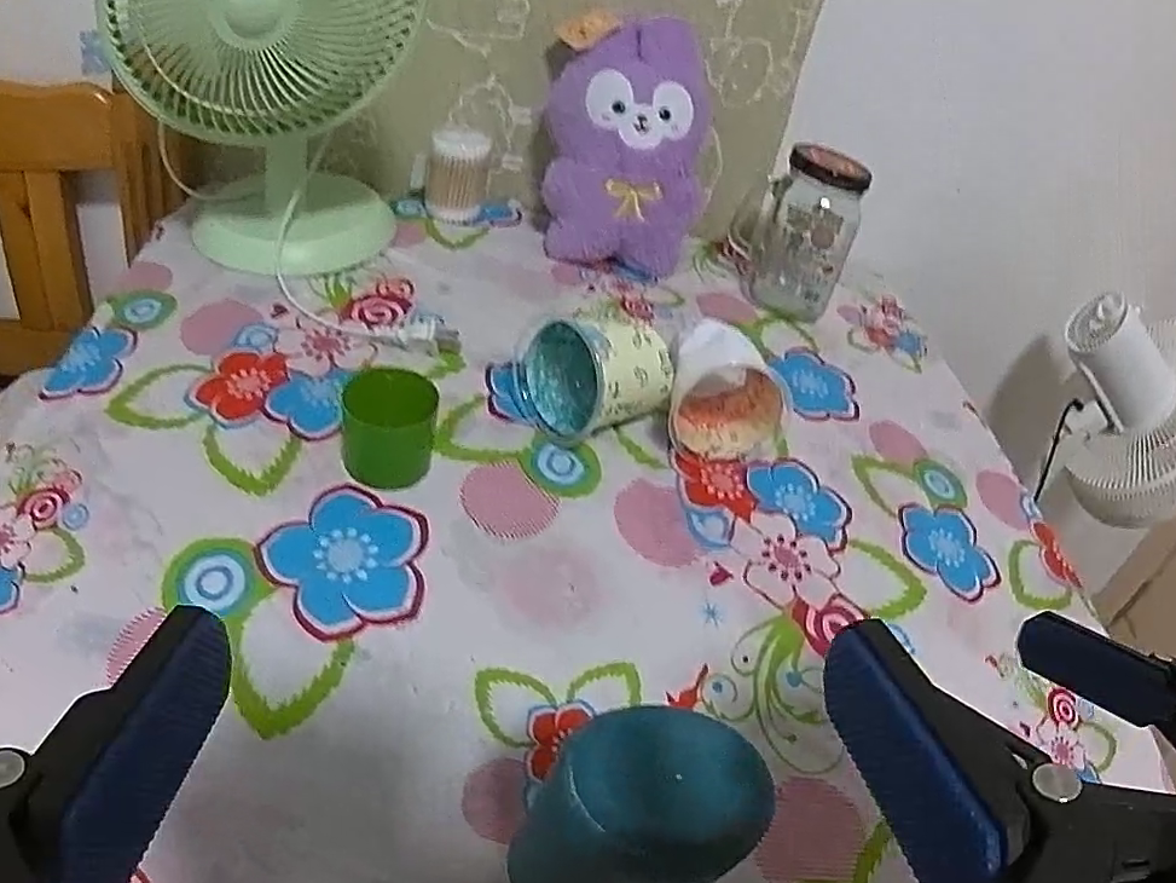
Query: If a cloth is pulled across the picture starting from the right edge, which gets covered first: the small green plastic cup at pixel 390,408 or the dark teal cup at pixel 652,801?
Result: The dark teal cup
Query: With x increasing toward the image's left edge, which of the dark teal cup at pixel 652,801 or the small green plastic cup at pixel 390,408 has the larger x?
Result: The small green plastic cup
